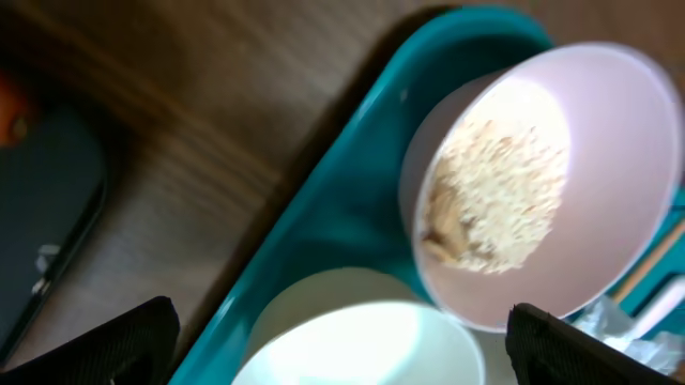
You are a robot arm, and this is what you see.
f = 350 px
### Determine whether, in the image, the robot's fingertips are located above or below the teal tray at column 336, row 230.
Below.

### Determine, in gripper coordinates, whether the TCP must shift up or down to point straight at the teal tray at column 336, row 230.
Down.

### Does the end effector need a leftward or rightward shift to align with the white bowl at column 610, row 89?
Right.

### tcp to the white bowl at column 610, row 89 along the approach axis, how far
0.073 metres.

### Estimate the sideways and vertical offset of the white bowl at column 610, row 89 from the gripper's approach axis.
Right by 0.109 metres / up by 0.049 metres.

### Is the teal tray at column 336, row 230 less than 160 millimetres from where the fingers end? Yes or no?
Yes.

